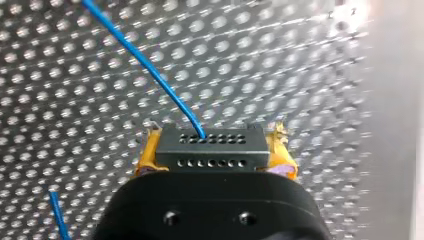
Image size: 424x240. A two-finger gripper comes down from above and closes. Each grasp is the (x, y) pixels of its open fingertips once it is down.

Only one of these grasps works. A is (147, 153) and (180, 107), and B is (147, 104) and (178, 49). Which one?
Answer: B

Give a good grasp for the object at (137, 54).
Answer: [[154, 50], [164, 109]]

